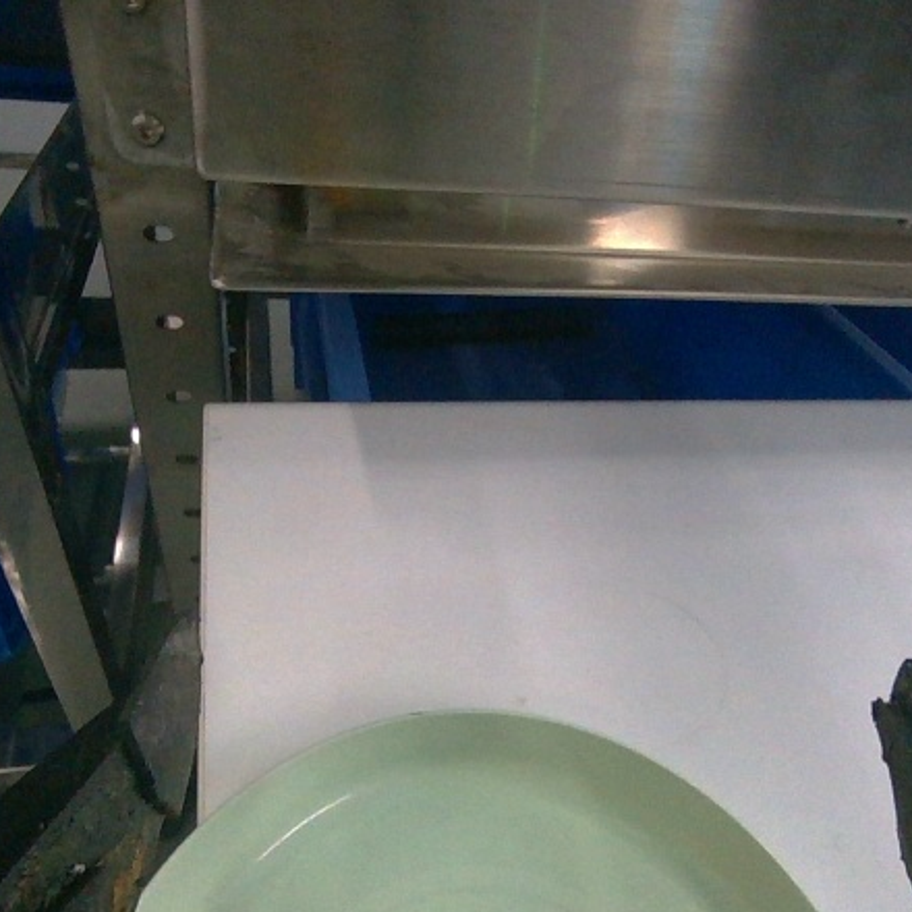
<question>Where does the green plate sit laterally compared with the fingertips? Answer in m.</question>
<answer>left: 0.010</answer>
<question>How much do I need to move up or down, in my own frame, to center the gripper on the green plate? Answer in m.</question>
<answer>down: 0.120</answer>
